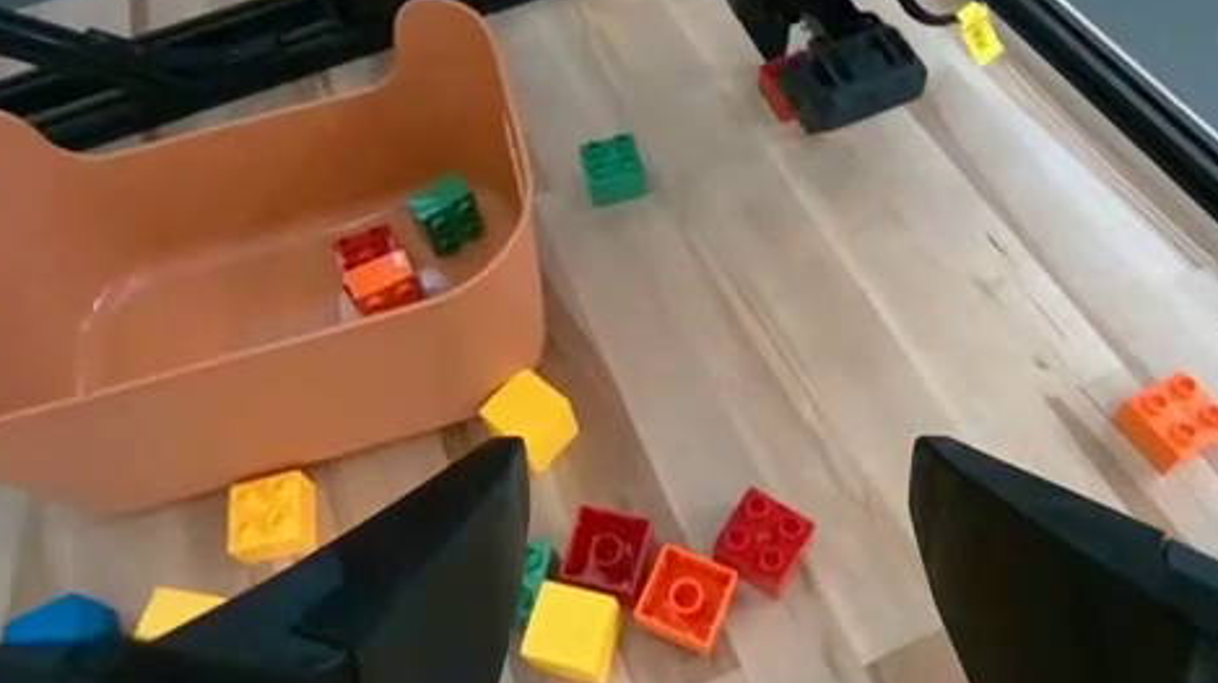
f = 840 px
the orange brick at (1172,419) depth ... 14 inches
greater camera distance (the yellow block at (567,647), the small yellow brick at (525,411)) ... The small yellow brick
